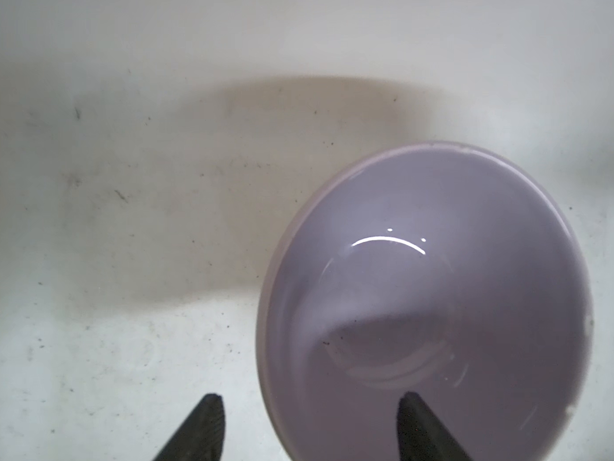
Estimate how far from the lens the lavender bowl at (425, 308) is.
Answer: Its depth is about 139 millimeters.
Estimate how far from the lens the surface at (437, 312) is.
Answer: Its depth is about 139 millimeters.
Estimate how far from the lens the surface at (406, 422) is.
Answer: Its depth is about 85 millimeters.
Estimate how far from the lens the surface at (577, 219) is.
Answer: Its depth is about 172 millimeters.
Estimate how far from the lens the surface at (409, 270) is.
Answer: Its depth is about 138 millimeters.
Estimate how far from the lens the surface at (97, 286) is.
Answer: Its depth is about 137 millimeters.
